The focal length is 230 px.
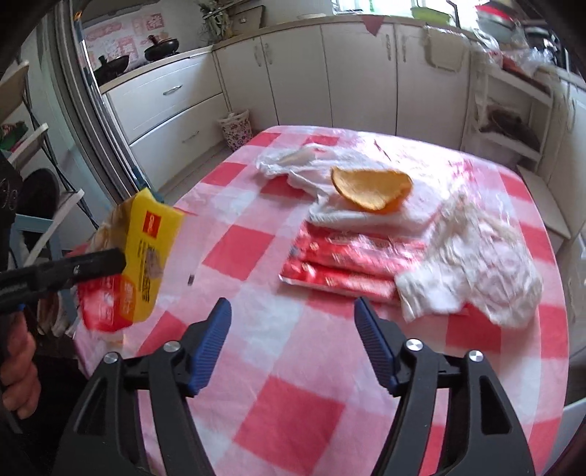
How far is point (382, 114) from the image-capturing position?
0.98 metres

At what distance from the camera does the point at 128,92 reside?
2.256 feet

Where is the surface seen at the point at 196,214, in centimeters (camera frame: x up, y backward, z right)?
(3.7, -25.9, -11.8)

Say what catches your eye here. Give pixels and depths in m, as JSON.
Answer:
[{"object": "orange peel", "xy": [370, 187], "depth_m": 0.218}, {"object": "table", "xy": [293, 421], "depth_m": 0.108}]

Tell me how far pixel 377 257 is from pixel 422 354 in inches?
4.76

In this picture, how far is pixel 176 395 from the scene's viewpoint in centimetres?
4.9

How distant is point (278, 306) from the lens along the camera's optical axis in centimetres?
16.7

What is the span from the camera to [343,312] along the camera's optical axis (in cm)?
15.5

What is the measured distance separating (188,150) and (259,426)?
1.43m

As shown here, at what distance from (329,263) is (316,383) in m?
0.09

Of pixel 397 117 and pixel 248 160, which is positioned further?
pixel 397 117

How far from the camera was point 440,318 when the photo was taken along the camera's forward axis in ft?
0.44

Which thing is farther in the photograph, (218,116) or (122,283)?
(218,116)

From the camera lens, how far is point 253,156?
1.106 feet

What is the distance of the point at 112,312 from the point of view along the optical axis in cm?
11.6

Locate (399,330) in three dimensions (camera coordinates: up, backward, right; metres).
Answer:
(-0.036, -0.083, 0.046)

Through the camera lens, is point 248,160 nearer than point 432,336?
No

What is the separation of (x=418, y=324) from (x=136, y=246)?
202 mm
